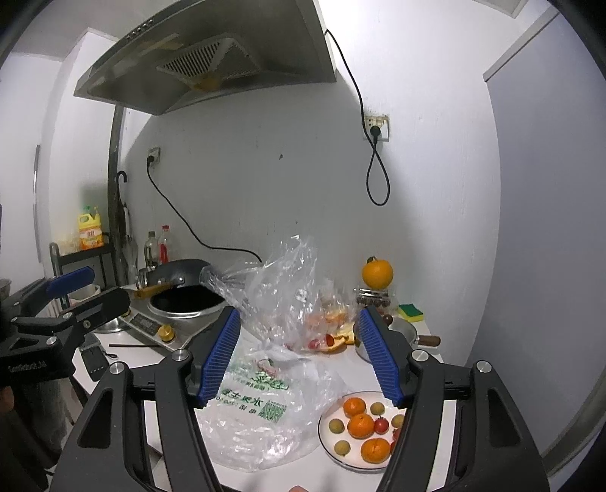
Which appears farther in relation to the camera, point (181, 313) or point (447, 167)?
point (447, 167)

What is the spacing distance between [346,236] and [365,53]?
2.393ft

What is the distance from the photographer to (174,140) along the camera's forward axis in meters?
0.90

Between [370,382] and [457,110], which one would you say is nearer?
[370,382]

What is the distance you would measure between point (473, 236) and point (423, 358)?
2.742 ft

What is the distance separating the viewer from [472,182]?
635 millimetres

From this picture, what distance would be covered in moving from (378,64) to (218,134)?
27.29 inches

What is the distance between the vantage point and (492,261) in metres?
0.66

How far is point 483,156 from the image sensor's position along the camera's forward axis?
60.2cm

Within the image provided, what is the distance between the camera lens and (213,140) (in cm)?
84.7

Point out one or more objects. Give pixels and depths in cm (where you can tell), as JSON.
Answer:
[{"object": "black wok", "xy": [181, 270], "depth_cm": 69.5}, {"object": "small steel pot", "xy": [402, 329]}, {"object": "crumpled clear bag", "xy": [284, 288]}, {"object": "white plate", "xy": [327, 435], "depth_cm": 29.2}, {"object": "large orange", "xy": [377, 274], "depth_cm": 65.4}]

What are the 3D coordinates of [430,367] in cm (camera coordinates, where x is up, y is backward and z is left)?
(-4.3, -6.6, -4.7)

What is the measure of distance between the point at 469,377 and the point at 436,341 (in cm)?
53.5

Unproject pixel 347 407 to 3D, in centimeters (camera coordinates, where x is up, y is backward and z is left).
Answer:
(-28.5, -33.7, -8.6)

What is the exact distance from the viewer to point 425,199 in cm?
69.7

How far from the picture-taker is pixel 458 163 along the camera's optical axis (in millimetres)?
638

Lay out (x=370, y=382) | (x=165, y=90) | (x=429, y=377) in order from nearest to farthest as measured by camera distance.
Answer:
1. (x=429, y=377)
2. (x=370, y=382)
3. (x=165, y=90)

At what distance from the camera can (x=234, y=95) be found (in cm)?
79.1
